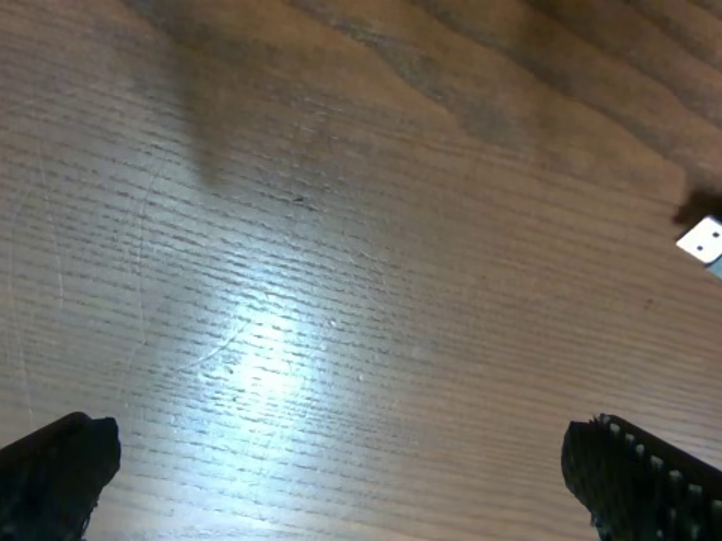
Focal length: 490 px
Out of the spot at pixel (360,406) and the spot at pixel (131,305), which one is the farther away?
The spot at pixel (360,406) is the farther one.
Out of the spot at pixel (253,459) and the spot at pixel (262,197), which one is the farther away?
The spot at pixel (253,459) is the farther one.
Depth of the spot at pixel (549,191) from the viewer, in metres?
Maybe 0.157 m.
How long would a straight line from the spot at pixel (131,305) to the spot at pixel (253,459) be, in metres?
~0.079 m
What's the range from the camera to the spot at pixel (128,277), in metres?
Around 0.152 m.
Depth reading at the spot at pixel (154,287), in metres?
Around 0.155 m.
